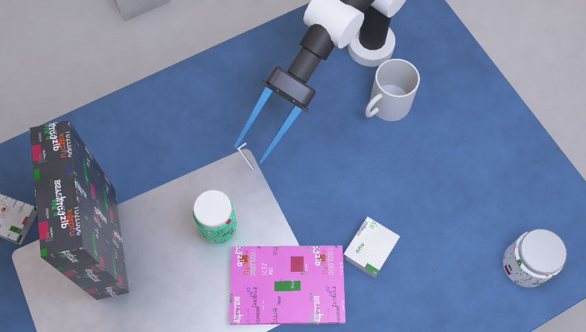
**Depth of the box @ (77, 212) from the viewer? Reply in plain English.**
About 95.6 centimetres from the camera.

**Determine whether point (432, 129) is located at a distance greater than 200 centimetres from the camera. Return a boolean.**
false

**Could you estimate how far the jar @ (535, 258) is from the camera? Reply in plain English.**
The camera is 113.7 centimetres from the jar @ (535, 258).

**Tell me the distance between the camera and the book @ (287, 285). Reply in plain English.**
Approximately 119.9 centimetres.

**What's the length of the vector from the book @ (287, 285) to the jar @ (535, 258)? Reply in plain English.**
Looks like 43.3 centimetres.

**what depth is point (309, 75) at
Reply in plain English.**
119.1 centimetres or so.

